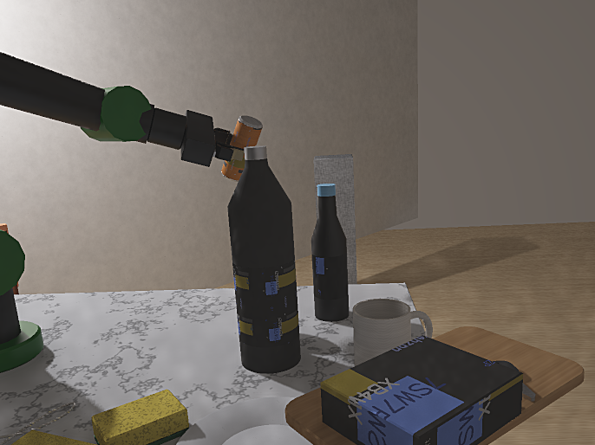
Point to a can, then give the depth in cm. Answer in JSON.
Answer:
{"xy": [239, 140], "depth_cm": 109.2}

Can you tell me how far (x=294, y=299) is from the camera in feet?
2.42

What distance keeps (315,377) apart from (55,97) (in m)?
0.62

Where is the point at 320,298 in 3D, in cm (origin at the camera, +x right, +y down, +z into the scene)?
(3.9, 12.9, 89.5)

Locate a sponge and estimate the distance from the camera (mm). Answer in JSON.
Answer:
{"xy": [140, 424], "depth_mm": 574}

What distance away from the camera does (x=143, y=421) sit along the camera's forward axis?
58.0 cm

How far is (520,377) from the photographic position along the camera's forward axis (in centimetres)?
30.8

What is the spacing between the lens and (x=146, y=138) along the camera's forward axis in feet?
3.41

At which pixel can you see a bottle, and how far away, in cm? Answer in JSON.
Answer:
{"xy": [330, 260], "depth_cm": 87.3}

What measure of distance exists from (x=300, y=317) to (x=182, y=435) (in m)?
0.38

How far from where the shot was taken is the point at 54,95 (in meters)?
0.88

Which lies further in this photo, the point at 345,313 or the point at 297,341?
the point at 345,313

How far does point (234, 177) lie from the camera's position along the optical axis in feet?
3.71

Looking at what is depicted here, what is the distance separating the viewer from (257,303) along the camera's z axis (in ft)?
2.33

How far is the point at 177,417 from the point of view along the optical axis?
594mm

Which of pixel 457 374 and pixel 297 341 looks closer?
pixel 457 374

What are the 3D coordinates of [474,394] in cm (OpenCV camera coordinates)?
(9.7, 9.4, 28.8)

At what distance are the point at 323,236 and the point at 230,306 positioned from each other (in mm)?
251

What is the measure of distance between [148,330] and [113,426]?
1.107ft
